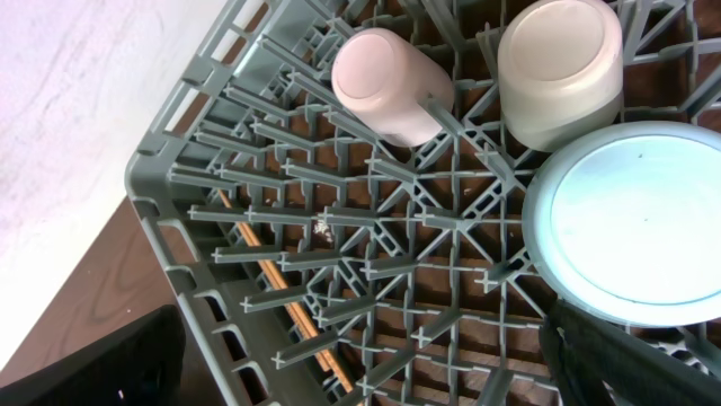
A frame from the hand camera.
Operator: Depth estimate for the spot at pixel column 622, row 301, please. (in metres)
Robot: Approx. 0.177 metres
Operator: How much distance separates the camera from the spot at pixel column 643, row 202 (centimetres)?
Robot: Approx. 17.3 centimetres
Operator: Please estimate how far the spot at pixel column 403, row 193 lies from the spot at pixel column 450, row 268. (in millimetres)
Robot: Approx. 76 millimetres
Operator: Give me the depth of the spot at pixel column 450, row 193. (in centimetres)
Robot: Approx. 30.5 centimetres
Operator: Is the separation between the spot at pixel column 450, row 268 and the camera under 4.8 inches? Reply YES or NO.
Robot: NO
